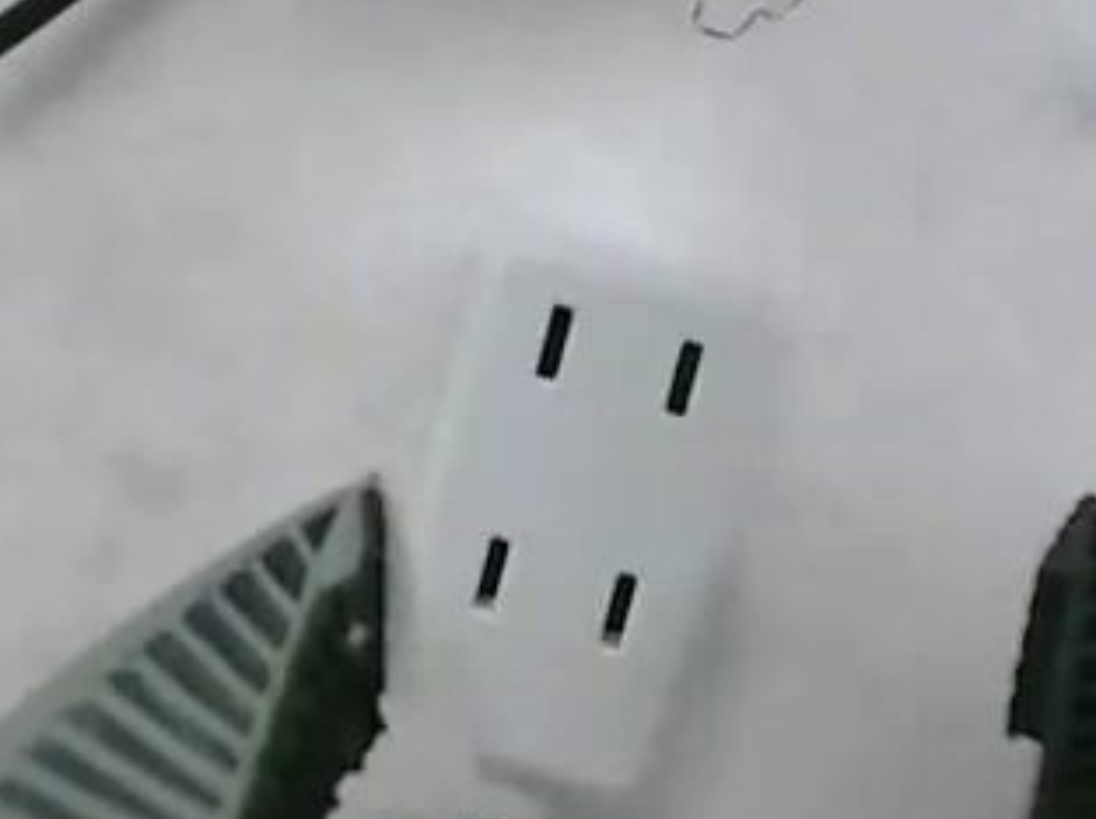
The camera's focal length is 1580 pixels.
Question: I'm about to grab the plug @ column 593, row 439. How wide is it? Answer in a sentence.
Answer: The plug @ column 593, row 439 is roughly 3.1 centimeters across.

Question: How long does the plug @ column 593, row 439 measure from end to end? Answer in a sentence.
Answer: Judging from the image, the plug @ column 593, row 439 is about 5.5 centimeters long.

